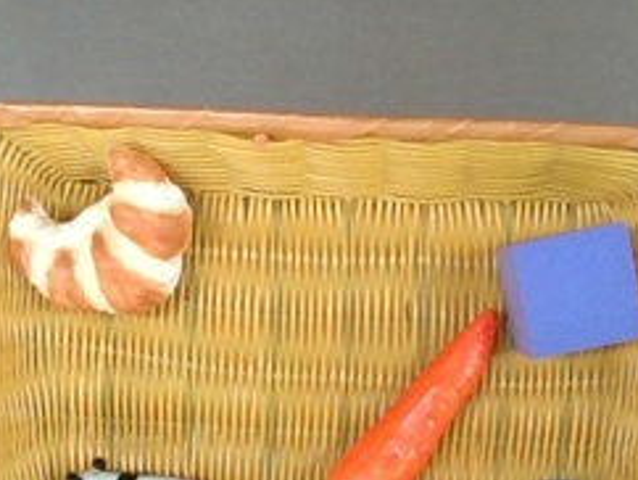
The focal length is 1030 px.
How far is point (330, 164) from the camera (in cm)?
55.2
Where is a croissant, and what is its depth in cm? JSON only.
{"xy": [106, 257], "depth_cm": 55.1}
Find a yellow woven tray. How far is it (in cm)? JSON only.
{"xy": [341, 257], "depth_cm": 59.1}
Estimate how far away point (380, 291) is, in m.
0.592
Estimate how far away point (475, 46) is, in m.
0.578
